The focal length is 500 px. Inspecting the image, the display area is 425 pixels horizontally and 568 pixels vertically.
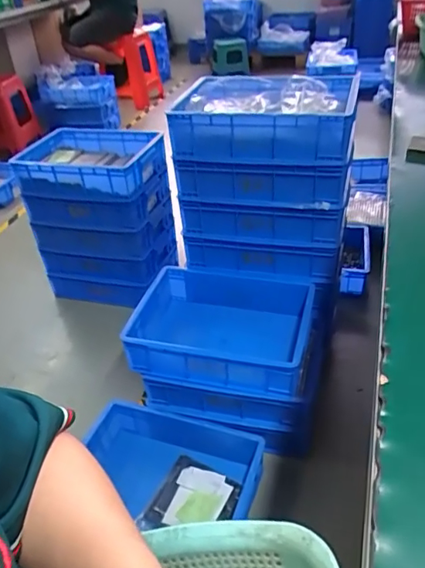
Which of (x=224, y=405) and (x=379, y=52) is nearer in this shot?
(x=224, y=405)

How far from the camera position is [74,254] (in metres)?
1.626

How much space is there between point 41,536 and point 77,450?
0.222 feet

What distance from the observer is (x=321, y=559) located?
0.312 metres

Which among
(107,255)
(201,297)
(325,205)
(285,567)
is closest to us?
(285,567)

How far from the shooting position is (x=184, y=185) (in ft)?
3.944

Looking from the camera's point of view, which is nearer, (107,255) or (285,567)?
(285,567)

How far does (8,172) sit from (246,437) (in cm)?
185.2

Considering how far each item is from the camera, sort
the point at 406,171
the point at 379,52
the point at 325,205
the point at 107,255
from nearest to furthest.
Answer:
the point at 406,171, the point at 325,205, the point at 107,255, the point at 379,52

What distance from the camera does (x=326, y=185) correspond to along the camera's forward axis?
108.7 centimetres

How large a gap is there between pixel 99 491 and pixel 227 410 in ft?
2.873

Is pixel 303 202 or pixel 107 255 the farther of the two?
pixel 107 255

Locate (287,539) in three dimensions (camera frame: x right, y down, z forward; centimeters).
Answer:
(5.0, 17.0, 32.5)

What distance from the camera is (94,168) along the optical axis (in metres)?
1.406

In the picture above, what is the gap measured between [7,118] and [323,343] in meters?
2.157

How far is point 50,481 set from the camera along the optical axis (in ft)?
0.992

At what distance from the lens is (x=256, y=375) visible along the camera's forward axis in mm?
1054

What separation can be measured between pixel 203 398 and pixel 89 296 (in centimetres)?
72.0

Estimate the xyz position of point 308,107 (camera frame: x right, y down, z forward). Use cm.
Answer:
(20.3, -37.3, 105.6)

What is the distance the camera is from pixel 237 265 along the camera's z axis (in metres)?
1.271

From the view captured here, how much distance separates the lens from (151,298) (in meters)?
1.266

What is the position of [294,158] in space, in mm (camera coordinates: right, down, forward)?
(175, -268, 1064)

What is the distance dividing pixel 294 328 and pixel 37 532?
107.2 cm
